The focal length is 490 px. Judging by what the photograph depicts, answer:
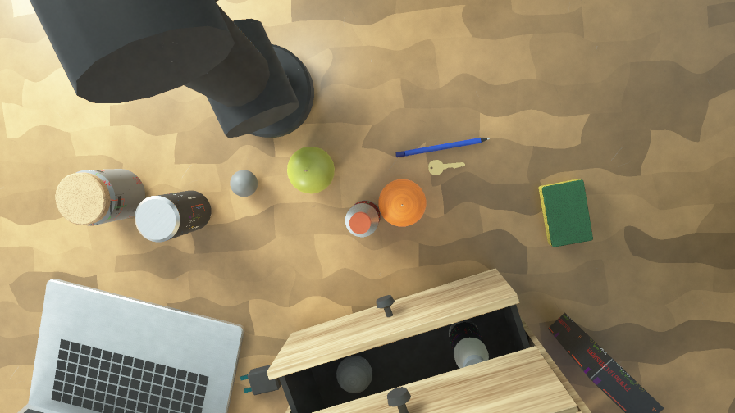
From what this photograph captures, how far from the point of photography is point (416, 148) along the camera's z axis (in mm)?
768

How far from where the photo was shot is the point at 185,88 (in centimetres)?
79.0

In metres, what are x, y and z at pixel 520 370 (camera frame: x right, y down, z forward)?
(0.178, 0.191, 0.570)

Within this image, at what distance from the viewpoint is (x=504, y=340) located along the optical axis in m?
0.782

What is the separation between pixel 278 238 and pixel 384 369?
27.6 cm

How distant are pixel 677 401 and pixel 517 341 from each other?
11.94 inches

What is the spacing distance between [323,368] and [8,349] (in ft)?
1.834

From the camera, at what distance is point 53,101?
809mm

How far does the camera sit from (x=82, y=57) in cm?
28.5

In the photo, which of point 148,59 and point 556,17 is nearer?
point 148,59

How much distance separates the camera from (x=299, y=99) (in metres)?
0.744

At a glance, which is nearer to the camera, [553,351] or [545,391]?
[545,391]

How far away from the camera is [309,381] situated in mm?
785

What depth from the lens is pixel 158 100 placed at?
2.610 feet

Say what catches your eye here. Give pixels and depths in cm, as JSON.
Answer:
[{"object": "box", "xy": [603, 369], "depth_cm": 60.3}, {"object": "key", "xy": [441, 166], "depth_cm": 76.9}, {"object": "bottle", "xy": [362, 218], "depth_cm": 68.7}, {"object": "can", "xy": [172, 215], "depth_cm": 68.6}]

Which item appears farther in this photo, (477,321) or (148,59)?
(477,321)

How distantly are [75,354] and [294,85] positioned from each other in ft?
1.938

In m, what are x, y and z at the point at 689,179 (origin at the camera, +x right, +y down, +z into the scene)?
(0.490, -0.041, 0.746)
